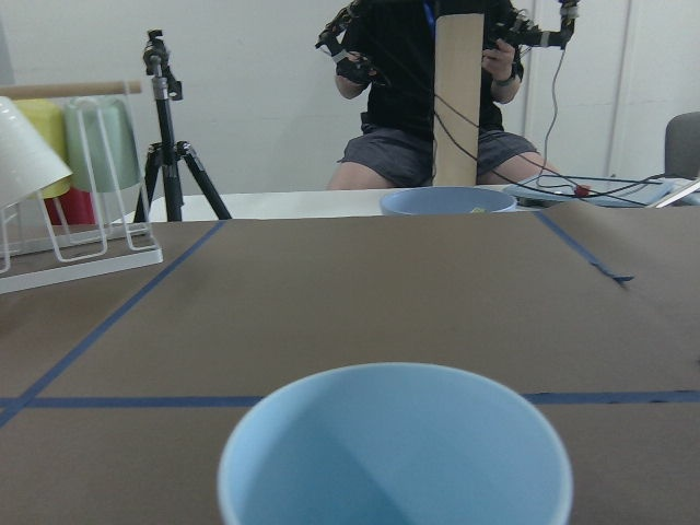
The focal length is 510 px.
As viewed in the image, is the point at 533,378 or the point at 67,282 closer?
the point at 533,378

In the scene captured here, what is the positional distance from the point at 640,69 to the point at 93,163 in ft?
8.416

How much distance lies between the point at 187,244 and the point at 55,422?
0.320 meters

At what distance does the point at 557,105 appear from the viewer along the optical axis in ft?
7.892

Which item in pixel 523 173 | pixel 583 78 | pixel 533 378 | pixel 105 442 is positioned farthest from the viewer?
pixel 583 78

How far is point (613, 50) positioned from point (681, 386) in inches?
98.85

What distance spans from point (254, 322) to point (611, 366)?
0.240 m

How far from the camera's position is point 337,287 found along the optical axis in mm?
437

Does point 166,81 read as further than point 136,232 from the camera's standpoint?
Yes

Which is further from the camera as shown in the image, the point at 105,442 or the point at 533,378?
the point at 533,378

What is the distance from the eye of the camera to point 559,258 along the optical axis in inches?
18.85

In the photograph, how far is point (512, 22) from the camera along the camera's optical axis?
131.3 centimetres

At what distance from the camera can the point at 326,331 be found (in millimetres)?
359

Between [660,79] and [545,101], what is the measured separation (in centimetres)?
53.1

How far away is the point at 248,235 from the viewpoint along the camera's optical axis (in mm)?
596

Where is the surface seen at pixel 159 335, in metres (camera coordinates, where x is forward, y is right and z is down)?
(0.367, -0.138, 0.050)

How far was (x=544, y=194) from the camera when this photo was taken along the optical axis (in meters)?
1.040

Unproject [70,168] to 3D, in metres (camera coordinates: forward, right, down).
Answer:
(0.516, -0.284, -0.098)

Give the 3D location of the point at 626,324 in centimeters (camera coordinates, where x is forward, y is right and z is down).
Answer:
(35.1, 19.0, 4.1)

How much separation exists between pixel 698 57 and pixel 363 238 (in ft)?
8.319

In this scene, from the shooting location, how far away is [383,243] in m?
0.547

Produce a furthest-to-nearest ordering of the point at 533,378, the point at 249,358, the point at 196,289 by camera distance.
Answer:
1. the point at 196,289
2. the point at 249,358
3. the point at 533,378

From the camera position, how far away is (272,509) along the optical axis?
17.8cm
